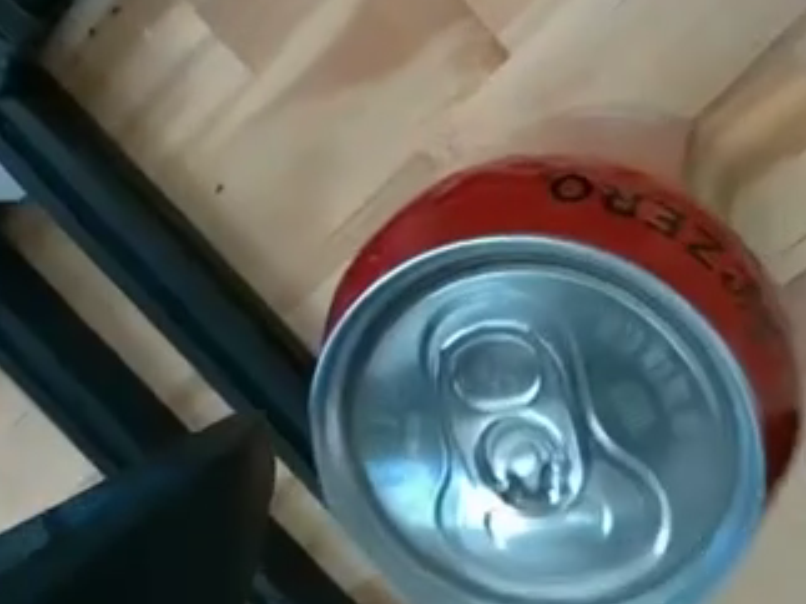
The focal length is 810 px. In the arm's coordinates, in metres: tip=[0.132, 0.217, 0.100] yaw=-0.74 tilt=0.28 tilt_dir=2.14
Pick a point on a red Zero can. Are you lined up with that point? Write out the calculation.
Red Zero can: pixel (540, 450)
Spot straight below the gripper: (548, 447)
Gap right in the image ≈ 0.003 m
Gap up in the image ≈ 0.009 m
Image right, in the arm's axes = (cos(yaw), sin(yaw)) = (cos(-0.74), sin(-0.74)) = (0.738, -0.674)
Image up, in the arm's axes = (-sin(yaw), cos(yaw)) = (0.674, 0.738)
Move = gap right × image right + gap up × image up = 0.003 × (0.738, -0.674) + 0.009 × (0.674, 0.738) = (0.008, 0.005) m
Goal = tip + move = (0.132, 0.217) + (0.008, 0.005) = (0.140, 0.222) m
Length of the move = √(0.008² + 0.005²) = 0.009 m
Lined up (within 0.02 m)? 0.009 < 0.02, so yes
